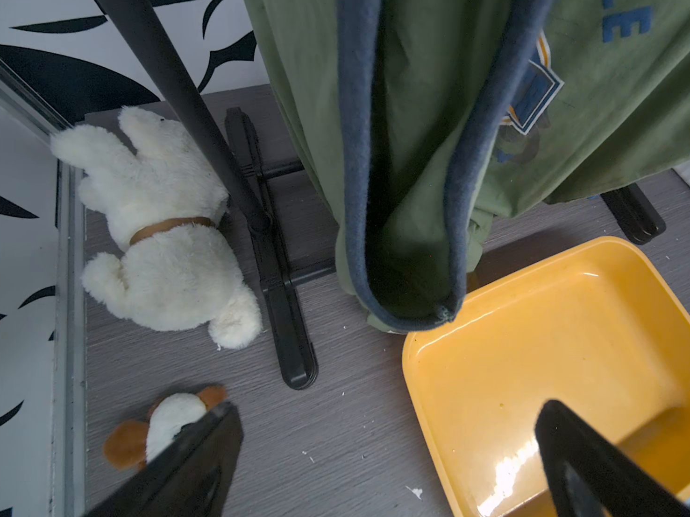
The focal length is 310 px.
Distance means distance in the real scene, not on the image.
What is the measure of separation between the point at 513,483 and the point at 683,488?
0.159 meters

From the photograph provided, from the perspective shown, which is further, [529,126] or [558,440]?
[529,126]

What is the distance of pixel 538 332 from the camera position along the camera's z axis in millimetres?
395

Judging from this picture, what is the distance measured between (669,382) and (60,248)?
0.873 m

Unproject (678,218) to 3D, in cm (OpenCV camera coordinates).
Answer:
(56.2, -6.2, 45.7)

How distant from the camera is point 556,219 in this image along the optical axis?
45.8 cm

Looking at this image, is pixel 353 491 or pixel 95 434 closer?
pixel 353 491

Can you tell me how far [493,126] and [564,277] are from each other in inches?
17.22

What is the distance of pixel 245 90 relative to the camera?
547 mm

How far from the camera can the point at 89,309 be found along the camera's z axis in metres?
0.438

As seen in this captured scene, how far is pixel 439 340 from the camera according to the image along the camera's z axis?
396mm

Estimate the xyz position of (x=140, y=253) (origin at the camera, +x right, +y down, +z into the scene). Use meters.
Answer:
(-0.206, -0.007, 0.351)

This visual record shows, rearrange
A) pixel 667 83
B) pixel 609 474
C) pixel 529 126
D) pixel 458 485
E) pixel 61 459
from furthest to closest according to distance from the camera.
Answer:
pixel 61 459 → pixel 458 485 → pixel 529 126 → pixel 667 83 → pixel 609 474

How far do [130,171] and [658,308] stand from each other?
643mm

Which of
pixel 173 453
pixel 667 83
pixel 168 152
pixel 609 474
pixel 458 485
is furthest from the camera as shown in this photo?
pixel 168 152

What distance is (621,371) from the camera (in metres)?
0.377

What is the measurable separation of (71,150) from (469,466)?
0.537 m

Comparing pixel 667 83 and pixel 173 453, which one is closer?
pixel 173 453

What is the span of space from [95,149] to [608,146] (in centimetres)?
51.1

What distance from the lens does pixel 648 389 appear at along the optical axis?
369 mm

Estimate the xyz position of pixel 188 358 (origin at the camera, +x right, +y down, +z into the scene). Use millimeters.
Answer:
(-183, 110, 409)

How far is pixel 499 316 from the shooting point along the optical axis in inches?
15.88

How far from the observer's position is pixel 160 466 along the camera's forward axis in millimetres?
79
